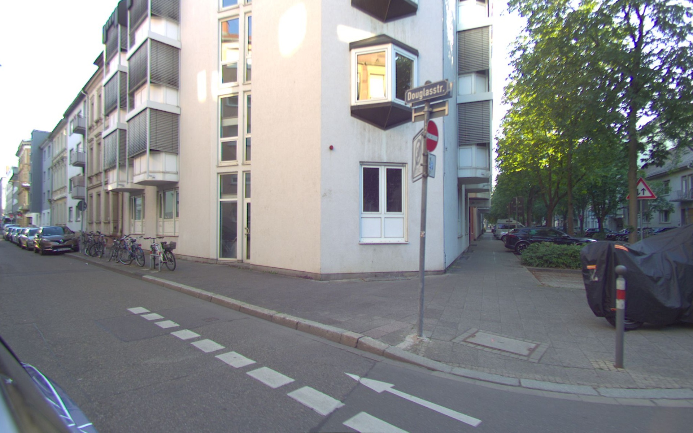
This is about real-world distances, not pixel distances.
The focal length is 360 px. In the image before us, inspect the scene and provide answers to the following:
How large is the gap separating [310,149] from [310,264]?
2.93m

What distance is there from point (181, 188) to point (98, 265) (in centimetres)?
439

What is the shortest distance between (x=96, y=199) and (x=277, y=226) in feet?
74.9

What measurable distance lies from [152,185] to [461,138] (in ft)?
45.9

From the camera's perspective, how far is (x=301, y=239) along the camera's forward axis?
9678mm

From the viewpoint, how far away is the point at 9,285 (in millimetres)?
9387

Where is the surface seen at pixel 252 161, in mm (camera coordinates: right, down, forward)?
(-3198, -1891, 13002)

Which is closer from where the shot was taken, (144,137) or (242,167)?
(242,167)

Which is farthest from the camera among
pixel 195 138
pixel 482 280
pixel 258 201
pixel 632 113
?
pixel 195 138

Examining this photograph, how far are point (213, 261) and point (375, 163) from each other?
7463 millimetres

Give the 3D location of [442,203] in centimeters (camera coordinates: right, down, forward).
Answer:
(279, -31, 988)

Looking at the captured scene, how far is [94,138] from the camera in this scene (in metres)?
27.6

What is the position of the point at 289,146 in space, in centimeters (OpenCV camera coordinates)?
(-147, -190, 1019)

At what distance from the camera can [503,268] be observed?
12.0 metres

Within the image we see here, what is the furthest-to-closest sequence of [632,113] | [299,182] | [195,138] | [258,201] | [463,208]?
[463,208] → [195,138] → [632,113] → [258,201] → [299,182]

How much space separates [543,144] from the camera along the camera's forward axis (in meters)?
22.0

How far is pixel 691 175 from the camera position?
36095 mm

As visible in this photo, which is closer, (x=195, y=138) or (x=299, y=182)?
(x=299, y=182)

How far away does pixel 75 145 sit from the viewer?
33.2 m

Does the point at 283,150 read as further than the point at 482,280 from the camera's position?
Yes

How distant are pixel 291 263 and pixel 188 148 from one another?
8173 mm

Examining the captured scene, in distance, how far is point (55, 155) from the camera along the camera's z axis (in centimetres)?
4234

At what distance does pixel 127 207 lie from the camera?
21.1 meters
